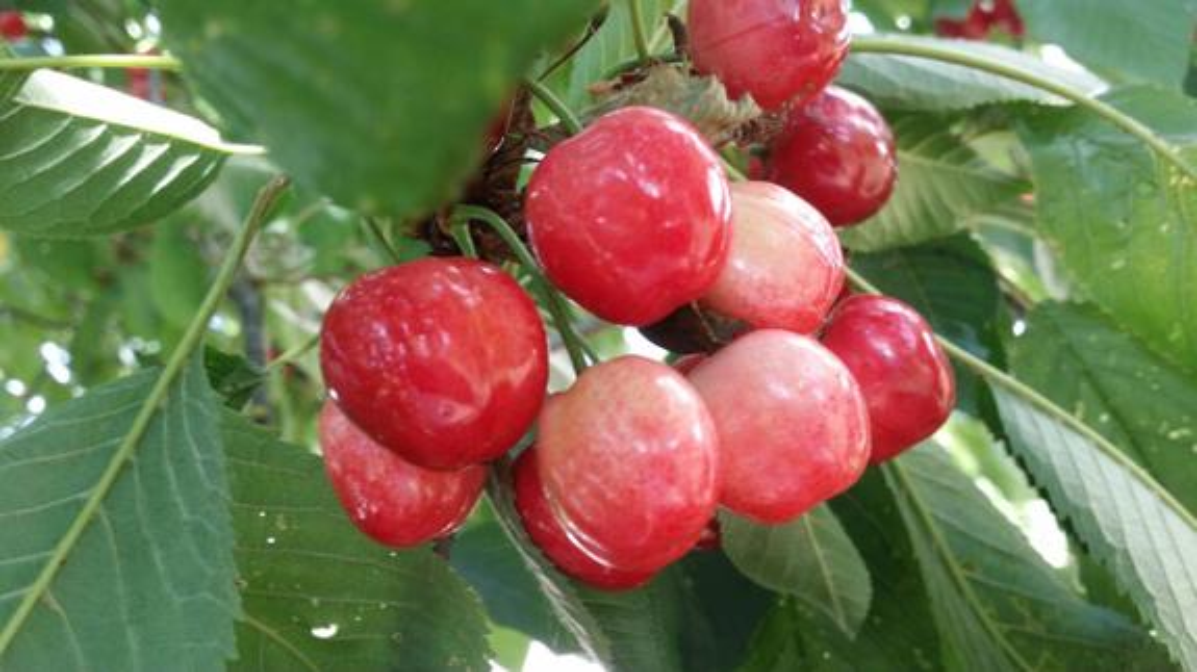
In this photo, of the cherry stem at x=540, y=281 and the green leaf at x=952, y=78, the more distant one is the green leaf.
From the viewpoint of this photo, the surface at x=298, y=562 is 9.9 inches away.
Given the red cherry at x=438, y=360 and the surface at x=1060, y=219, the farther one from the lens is the surface at x=1060, y=219.
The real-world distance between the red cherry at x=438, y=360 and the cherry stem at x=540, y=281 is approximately 1.3 inches.
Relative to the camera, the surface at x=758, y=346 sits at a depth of 8.1 inches.
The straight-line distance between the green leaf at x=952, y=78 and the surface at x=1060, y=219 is 1.1 inches.
